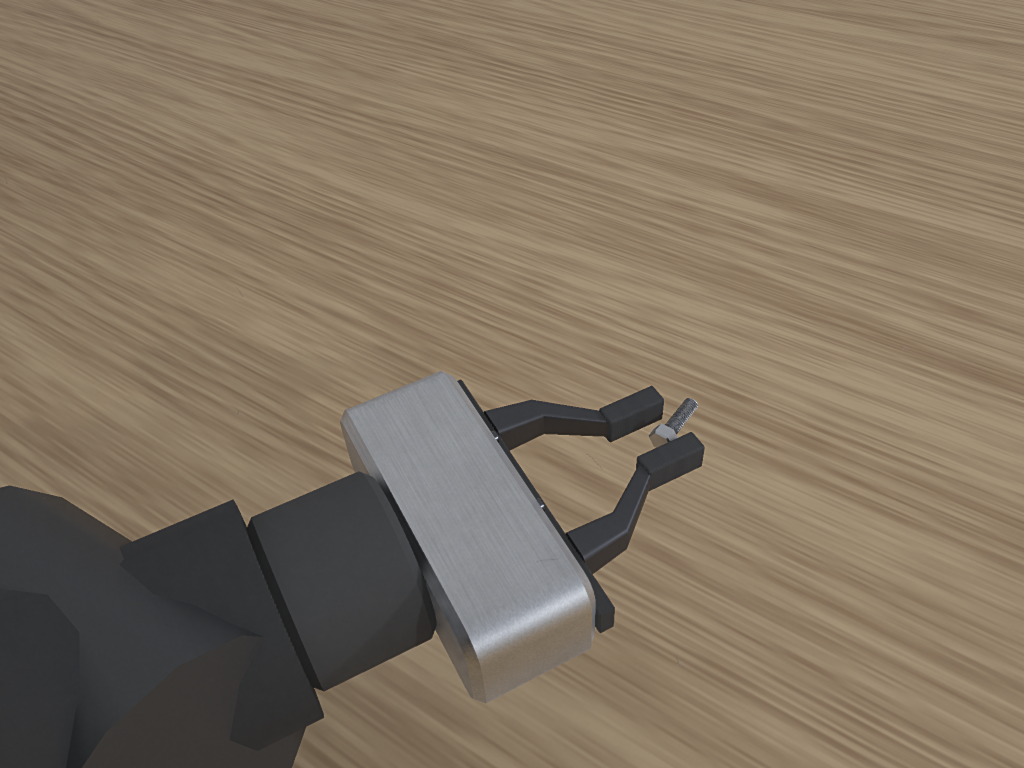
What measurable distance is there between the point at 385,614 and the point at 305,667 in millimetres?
30

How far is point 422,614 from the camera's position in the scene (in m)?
0.310

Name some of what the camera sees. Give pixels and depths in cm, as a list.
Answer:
- bolt [674,424]: 36.4 cm

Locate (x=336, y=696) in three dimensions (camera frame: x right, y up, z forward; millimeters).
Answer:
(-71, -126, 386)

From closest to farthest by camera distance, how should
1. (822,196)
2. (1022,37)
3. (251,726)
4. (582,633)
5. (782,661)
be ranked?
(251,726) < (582,633) < (782,661) < (822,196) < (1022,37)

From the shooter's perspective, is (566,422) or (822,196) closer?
(566,422)

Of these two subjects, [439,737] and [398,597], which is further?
[439,737]

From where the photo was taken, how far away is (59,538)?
0.983 feet

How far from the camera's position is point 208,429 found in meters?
0.515

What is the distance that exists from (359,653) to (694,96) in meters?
0.697

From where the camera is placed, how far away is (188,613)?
0.913 ft

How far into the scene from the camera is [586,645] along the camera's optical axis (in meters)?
0.317

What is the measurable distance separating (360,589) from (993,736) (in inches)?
9.98

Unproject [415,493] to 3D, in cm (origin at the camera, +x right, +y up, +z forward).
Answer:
(-3.3, -3.7, 32.5)

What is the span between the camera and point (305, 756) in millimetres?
366

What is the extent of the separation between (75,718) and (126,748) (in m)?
0.015

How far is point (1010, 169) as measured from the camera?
0.751m

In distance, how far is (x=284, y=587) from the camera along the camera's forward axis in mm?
295
